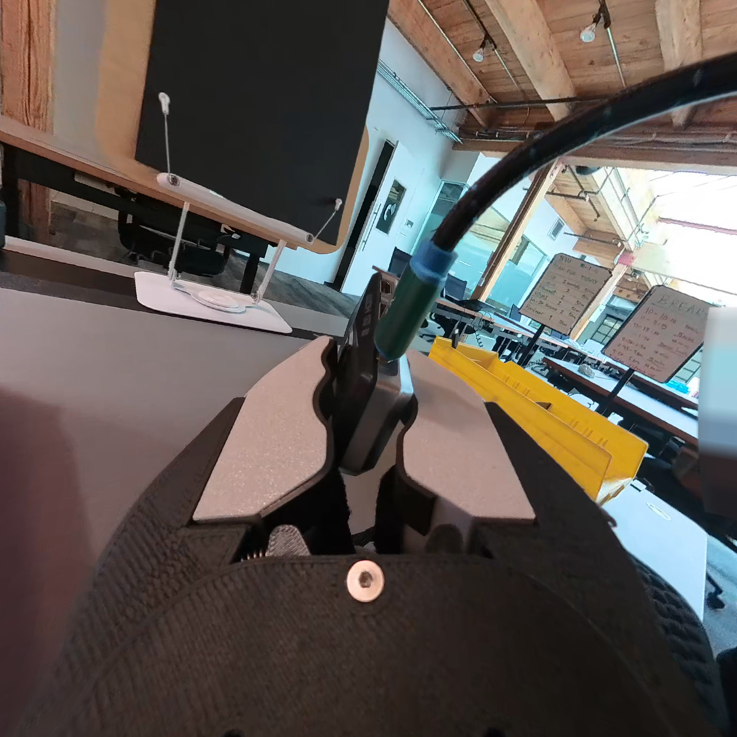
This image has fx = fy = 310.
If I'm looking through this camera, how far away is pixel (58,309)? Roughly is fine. ~33 centimeters
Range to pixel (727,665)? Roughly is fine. ~26 centimeters
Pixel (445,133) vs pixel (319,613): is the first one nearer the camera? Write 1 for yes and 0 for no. 0
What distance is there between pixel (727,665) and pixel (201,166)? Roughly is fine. ~75 centimeters
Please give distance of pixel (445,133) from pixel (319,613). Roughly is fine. ~637 centimeters
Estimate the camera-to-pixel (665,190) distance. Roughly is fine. ~446 centimeters
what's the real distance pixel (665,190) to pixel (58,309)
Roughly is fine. ~668 centimeters
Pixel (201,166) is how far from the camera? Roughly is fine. ~40 centimeters
